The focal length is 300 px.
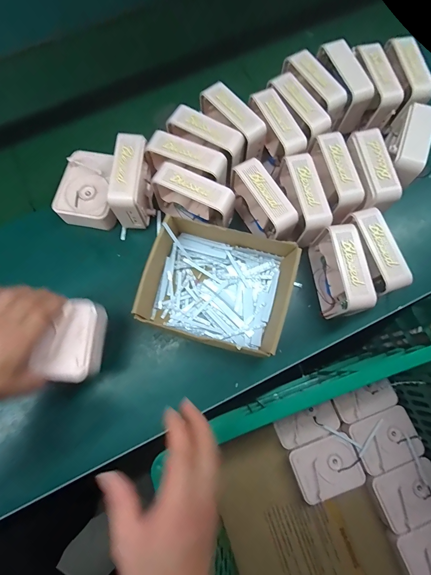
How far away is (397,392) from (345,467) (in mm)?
183

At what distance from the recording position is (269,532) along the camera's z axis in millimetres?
585

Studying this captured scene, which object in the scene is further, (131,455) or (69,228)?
(69,228)

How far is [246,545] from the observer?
581 millimetres

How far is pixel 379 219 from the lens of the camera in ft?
1.40

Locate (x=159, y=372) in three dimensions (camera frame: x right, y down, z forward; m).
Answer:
(-0.090, 0.137, 0.480)

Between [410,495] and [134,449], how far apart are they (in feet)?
1.71

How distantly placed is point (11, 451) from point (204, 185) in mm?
498

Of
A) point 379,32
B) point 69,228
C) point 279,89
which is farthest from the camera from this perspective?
point 379,32

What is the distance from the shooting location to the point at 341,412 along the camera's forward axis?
2.004 ft

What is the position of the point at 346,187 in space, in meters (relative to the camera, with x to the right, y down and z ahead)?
(0.194, -0.147, 0.439)

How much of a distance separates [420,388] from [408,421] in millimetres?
108

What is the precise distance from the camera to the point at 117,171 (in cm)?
44.7

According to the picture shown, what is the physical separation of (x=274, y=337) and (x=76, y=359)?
10.47 inches

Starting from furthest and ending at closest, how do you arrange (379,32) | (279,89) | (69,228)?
(379,32), (69,228), (279,89)

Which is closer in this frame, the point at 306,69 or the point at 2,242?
the point at 306,69

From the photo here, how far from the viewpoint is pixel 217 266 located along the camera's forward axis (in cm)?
50.8

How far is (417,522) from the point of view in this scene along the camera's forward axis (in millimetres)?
543

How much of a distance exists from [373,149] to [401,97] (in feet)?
0.38

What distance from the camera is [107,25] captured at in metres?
0.80

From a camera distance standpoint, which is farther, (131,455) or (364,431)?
(364,431)

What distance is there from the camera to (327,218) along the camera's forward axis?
43.3cm

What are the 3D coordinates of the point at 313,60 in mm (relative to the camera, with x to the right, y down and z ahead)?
(165, -381, 500)
